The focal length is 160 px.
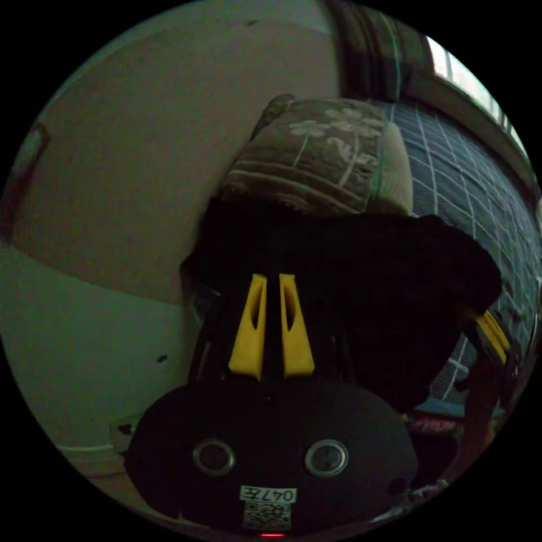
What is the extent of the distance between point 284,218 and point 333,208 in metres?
0.17

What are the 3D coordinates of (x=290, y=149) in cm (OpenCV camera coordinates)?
(6.6, -47.2, 48.4)

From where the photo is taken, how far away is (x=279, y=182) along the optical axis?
1.679 ft

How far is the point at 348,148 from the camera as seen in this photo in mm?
463

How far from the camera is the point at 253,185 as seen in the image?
20.97 inches

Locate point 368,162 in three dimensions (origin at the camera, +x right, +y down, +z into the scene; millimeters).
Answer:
(377, -447, 466)

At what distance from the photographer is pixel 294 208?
20.30 inches

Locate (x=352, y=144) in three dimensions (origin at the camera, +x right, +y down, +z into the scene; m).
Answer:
(0.316, -0.521, 0.459)

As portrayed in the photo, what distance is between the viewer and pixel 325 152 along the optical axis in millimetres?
468

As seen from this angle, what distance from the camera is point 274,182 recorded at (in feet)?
1.69

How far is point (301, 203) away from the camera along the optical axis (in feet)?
1.68

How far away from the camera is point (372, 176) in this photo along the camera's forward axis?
0.47 metres

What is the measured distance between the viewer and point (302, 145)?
18.69 inches
